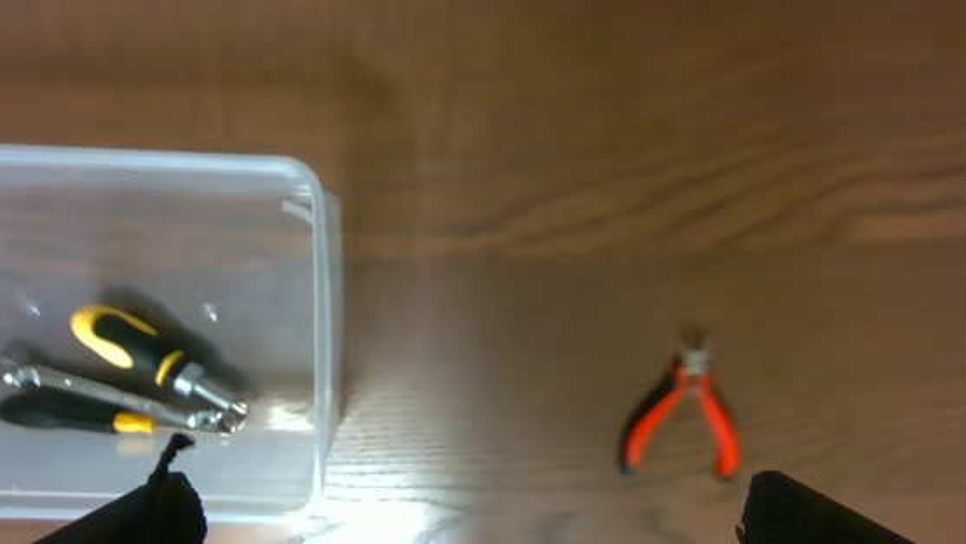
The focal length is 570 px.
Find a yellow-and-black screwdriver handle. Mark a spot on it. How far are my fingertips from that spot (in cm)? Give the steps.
Where the fingertips would meet: pixel (466, 519), depth: about 9.5 cm
Yellow-and-black screwdriver handle: pixel (121, 339), depth: about 35.4 cm
Ahead = object depth - fingertip depth = 35.4 - 9.5 = 25.9 cm
Right of the fingertips: about -21.8 cm
Down from the fingertips: about -1.7 cm
Straight-line distance = sqrt(ahead^2 + right^2 + down^2) = sqrt(25.9^2 + (-21.8)^2 + (-1.7)^2) = 33.9 cm
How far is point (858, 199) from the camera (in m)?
0.37
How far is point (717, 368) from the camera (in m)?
0.38
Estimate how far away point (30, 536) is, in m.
0.40
